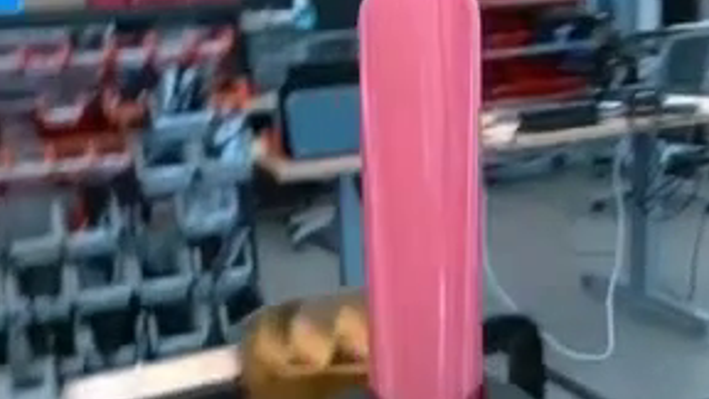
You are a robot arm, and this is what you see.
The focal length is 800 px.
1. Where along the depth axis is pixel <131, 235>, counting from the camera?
2103 millimeters from the camera.
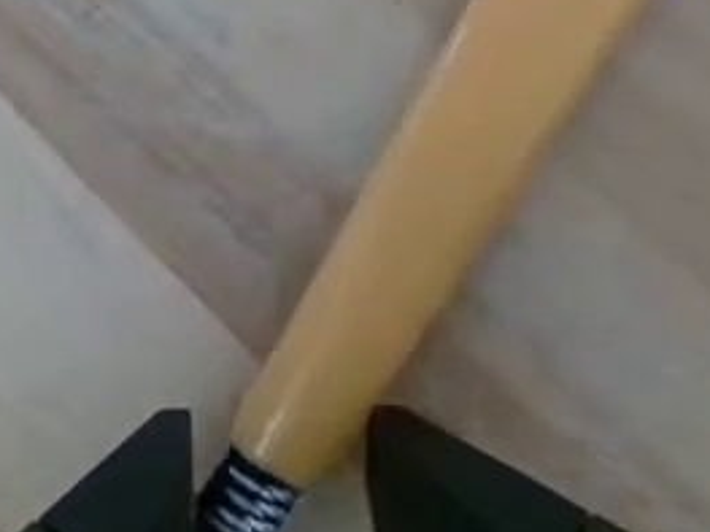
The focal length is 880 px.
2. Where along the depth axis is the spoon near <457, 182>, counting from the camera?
109 millimeters from the camera.
